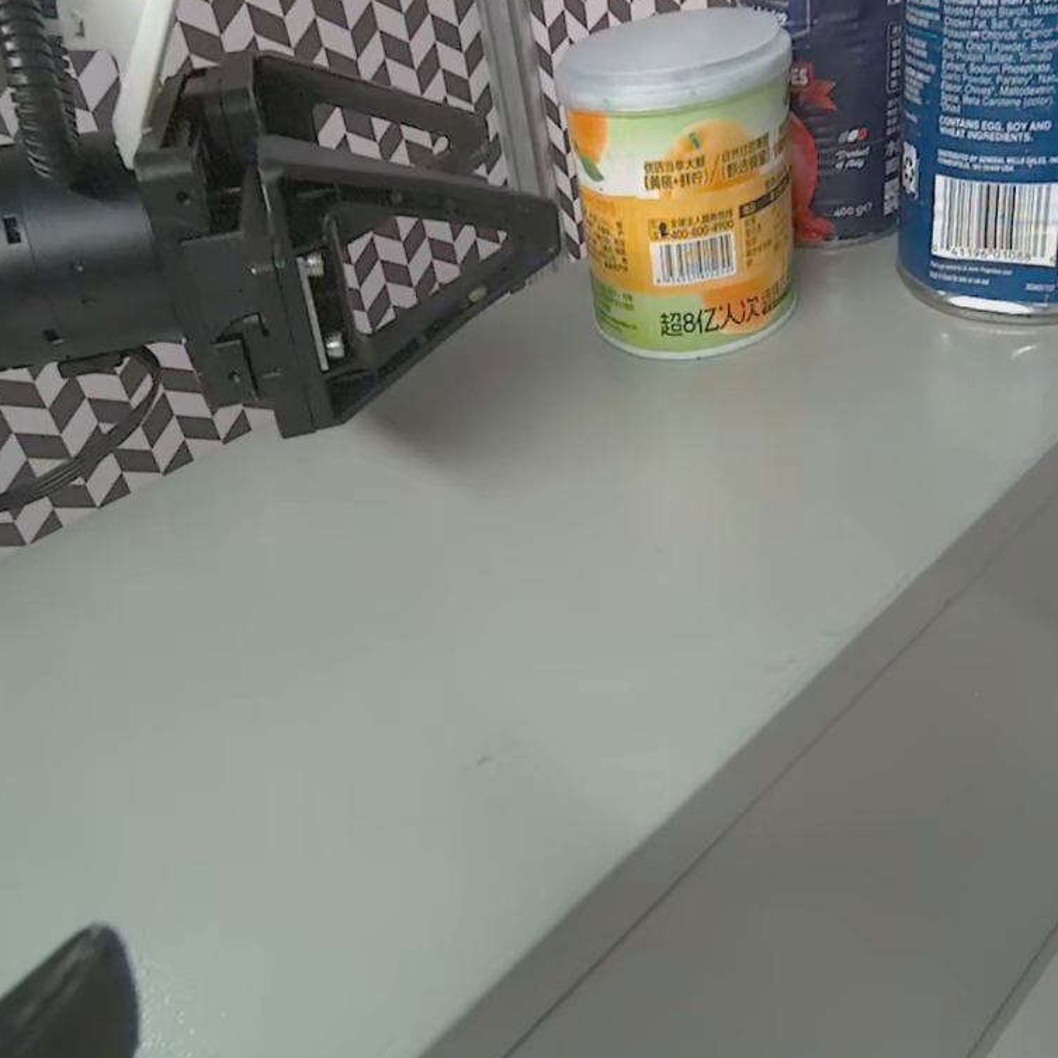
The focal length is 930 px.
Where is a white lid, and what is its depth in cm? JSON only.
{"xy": [662, 62], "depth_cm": 27.8}
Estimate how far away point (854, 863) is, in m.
0.257
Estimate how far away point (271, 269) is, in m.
0.225
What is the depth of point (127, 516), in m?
0.293
